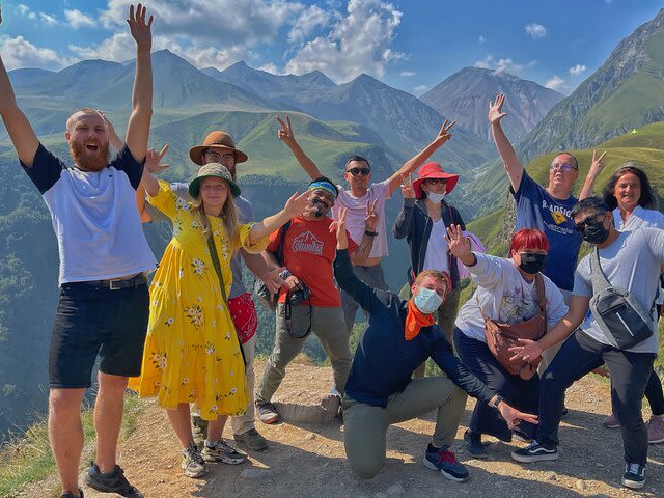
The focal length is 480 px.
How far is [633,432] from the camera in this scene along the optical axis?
4.95 metres

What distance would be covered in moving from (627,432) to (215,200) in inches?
194

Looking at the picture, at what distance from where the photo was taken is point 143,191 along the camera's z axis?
5.03 meters

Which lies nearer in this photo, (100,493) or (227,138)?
(100,493)

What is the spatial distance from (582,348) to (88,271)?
16.4 feet

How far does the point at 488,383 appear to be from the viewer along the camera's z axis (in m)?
5.64

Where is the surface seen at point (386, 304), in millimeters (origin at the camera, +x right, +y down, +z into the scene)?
(618, 629, 5472)

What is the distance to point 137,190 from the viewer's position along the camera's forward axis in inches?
195

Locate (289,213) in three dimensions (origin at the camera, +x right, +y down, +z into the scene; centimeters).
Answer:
(-44, -38, 510)

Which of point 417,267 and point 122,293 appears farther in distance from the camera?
point 417,267

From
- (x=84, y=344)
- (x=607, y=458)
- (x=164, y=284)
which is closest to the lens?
(x=84, y=344)

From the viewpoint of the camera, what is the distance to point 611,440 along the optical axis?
6.22 metres

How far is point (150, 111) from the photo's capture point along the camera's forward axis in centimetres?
470

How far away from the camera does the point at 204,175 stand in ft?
16.1

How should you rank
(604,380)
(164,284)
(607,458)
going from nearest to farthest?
(164,284)
(607,458)
(604,380)

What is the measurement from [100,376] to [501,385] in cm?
425

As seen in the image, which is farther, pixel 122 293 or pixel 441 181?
pixel 441 181

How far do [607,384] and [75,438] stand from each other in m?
8.35

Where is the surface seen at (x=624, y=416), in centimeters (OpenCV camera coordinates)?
(302, 173, 492)

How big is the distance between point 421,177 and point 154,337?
3.98 metres

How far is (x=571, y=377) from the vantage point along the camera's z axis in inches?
208

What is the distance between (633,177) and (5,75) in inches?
262

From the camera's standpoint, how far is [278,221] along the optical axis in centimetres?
520
